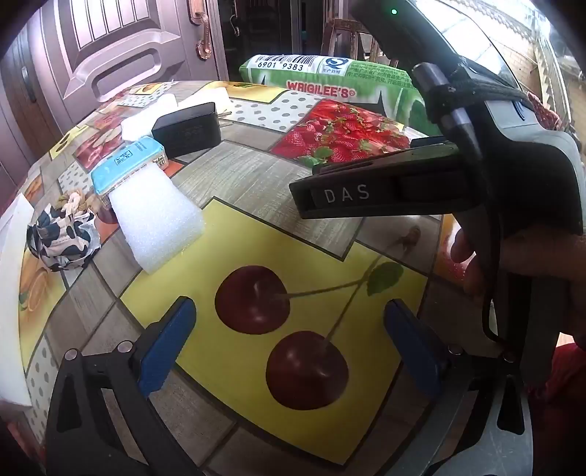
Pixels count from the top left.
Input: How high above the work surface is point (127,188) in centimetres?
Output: 2.3cm.
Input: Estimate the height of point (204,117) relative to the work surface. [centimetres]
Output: 3.5cm.
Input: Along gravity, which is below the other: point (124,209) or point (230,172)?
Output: Point (230,172).
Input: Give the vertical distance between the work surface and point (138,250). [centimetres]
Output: 1.8cm.
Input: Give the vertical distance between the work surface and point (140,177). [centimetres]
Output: 2.2cm.
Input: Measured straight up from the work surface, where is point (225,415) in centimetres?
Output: 0.0cm.
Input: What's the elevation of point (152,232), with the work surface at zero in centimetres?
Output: 1.9cm.
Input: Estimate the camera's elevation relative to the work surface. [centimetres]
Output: 11.3cm.
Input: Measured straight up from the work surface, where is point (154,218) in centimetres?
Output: 2.0cm.
